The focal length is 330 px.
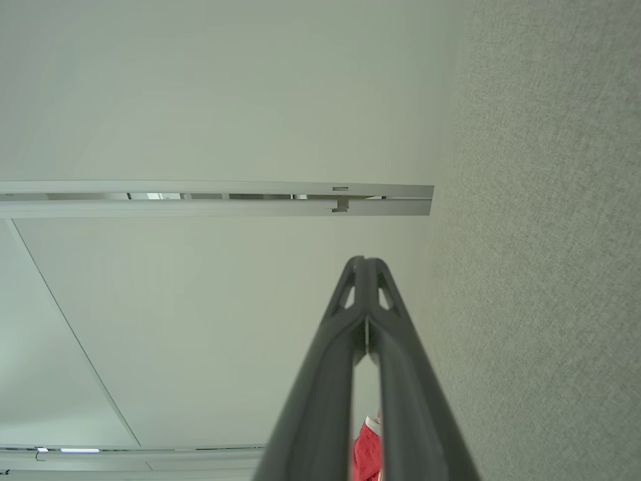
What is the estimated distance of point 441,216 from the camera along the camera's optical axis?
36.9 centimetres

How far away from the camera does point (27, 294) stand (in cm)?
82.9

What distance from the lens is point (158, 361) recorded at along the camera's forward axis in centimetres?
95.3

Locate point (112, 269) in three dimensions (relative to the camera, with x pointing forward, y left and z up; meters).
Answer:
(0.796, 0.473, -0.067)

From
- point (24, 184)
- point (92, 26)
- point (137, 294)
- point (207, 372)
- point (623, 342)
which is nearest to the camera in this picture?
point (623, 342)

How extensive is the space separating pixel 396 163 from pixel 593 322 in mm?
606

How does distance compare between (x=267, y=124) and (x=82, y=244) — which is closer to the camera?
(x=267, y=124)

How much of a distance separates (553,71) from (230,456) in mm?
1454

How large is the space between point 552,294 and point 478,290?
0.089 meters

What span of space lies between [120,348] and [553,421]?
102.1 centimetres

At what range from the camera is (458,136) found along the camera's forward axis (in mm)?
323

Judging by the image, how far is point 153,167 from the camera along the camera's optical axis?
2.291 feet

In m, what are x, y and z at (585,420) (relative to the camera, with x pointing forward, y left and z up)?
(0.150, -0.133, -0.091)

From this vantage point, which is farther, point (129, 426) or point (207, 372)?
point (129, 426)

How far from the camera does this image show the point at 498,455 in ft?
0.765

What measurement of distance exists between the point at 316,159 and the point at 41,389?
1.058m

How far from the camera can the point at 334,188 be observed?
72.7cm

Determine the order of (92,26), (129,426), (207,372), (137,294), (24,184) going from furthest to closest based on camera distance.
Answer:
1. (129,426)
2. (207,372)
3. (137,294)
4. (24,184)
5. (92,26)

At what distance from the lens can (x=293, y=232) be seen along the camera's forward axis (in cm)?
75.3

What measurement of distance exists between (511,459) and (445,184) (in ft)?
0.856

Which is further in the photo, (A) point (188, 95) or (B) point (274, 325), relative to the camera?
(B) point (274, 325)

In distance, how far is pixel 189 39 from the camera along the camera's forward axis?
1.930 ft

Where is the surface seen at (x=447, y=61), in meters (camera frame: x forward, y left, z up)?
(0.599, -0.242, 0.340)
